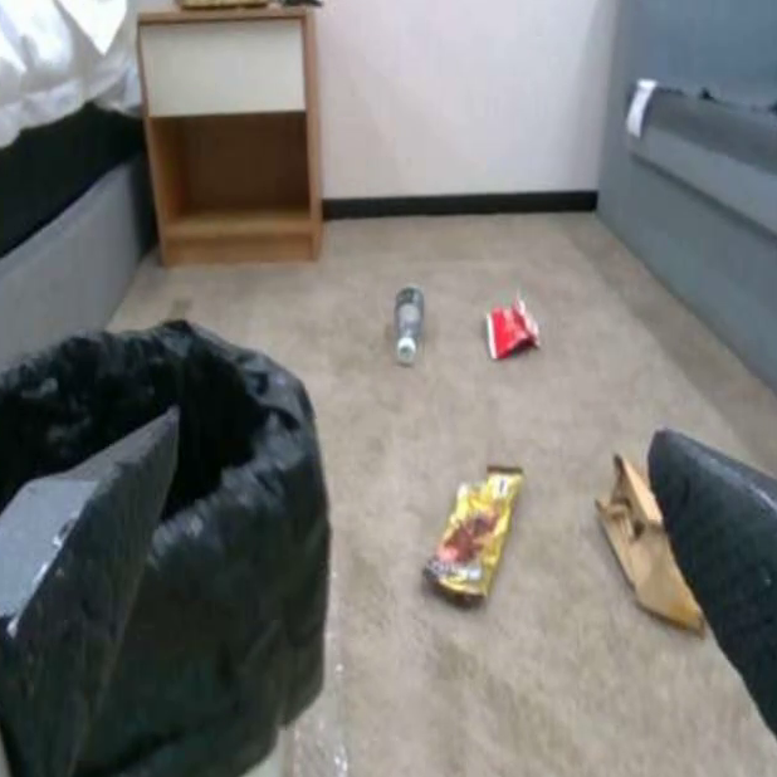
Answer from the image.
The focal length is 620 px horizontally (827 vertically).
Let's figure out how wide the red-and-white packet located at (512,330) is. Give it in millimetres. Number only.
87
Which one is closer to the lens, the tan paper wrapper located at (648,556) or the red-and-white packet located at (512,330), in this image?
tan paper wrapper
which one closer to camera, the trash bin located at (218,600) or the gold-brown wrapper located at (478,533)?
trash bin
